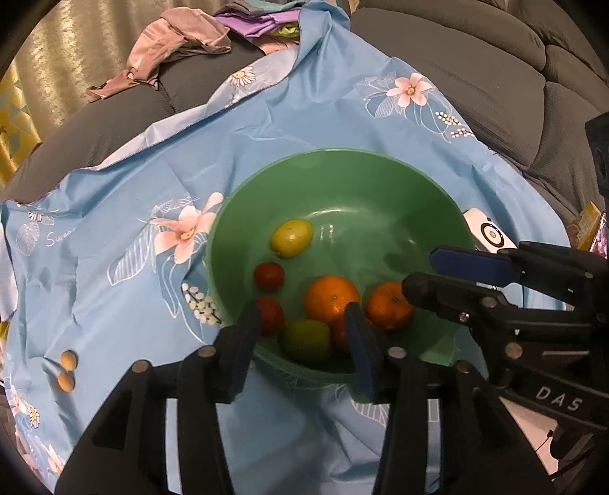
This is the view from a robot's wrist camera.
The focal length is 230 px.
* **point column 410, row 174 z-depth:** 19.9 cm
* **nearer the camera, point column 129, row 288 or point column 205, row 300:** point column 205, row 300
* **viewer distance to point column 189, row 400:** 5.1 cm
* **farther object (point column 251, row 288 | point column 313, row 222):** point column 313, row 222
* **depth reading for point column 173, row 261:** 20.8 cm
